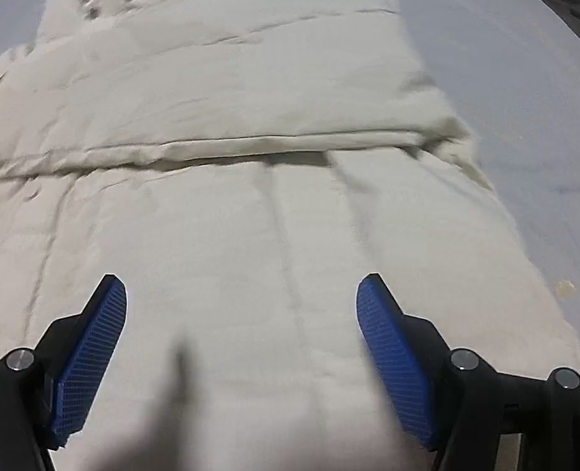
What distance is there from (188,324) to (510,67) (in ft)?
1.02

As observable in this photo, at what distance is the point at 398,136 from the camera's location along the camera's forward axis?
205 millimetres

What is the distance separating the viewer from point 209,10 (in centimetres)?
27.5

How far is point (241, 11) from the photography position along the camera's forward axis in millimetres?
267

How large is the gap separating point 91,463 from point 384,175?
187mm

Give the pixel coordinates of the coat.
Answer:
(220,253)

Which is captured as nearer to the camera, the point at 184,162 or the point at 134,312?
the point at 134,312

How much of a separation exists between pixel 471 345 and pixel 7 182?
331mm

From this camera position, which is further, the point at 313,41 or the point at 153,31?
the point at 153,31

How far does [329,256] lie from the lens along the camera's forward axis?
0.558 feet

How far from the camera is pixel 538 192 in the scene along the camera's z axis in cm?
20.6

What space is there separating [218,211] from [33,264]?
0.396 feet

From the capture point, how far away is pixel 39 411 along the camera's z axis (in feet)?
0.20

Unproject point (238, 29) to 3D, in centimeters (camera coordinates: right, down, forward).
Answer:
(-3.6, -15.1, 25.6)

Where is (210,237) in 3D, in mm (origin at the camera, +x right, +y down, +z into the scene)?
(-39, 1, 189)

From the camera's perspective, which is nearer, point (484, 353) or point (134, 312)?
point (484, 353)

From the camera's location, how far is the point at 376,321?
107 millimetres

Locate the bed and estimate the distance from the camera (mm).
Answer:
(561, 127), 228 mm

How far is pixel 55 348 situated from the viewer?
76mm
